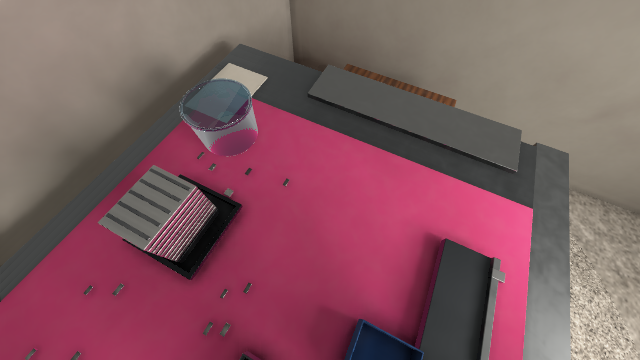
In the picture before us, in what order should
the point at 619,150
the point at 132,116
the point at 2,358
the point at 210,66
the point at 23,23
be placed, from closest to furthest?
the point at 2,358 → the point at 23,23 → the point at 132,116 → the point at 210,66 → the point at 619,150

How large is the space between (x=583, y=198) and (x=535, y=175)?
143.1 cm

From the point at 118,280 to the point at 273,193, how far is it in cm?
41.9

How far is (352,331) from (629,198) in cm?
214.6

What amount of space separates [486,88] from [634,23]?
0.53m

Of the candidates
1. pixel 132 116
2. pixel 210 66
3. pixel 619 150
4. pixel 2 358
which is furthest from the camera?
pixel 619 150

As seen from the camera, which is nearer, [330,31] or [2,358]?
[2,358]

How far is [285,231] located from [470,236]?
0.50 meters

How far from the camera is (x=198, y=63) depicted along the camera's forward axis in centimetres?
107.0

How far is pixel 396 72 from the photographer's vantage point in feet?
5.10

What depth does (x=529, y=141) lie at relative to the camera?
1.53 m

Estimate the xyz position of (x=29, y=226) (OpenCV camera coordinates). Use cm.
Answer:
(-89.7, 14.4, 74.7)

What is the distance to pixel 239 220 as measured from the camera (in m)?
0.66

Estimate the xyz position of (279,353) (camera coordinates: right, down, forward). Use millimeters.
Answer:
(-87, 372, 518)

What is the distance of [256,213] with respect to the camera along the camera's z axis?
26.20 inches

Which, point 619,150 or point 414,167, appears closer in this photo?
point 414,167

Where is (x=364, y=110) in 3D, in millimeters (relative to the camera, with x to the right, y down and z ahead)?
(154, -241, 838)

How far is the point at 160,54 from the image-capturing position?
2.956ft

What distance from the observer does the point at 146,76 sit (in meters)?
0.89

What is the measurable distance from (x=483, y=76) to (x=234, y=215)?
1.49 metres

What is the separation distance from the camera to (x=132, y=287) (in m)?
0.57

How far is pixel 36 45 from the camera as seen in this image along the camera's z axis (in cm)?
60.8
